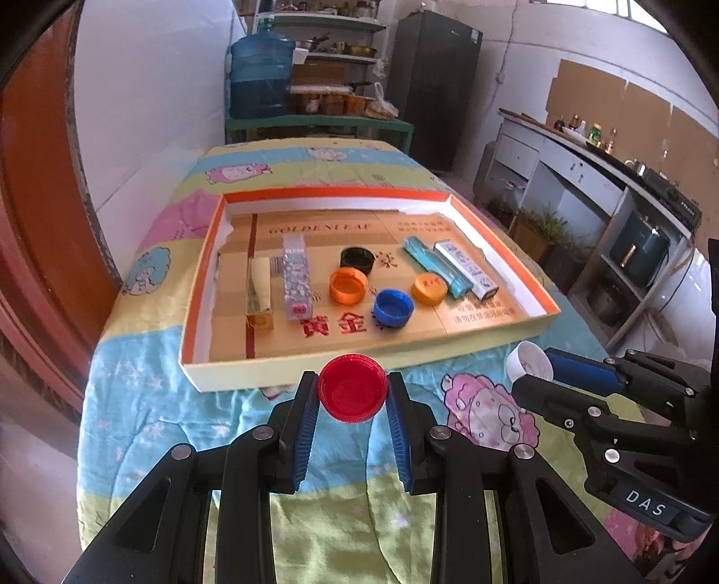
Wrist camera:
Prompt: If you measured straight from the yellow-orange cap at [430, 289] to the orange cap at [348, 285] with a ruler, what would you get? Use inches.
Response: Around 2.7 inches.

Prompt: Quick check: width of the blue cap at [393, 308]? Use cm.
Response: Around 3.1 centimetres.

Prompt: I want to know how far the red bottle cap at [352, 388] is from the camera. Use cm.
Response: Around 12.2 centimetres.

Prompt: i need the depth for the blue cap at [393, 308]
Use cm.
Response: Around 21.6 centimetres.

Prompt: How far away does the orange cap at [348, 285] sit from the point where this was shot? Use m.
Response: Around 0.228 metres.

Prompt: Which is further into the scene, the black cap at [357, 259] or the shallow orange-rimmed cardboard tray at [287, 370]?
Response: The black cap.

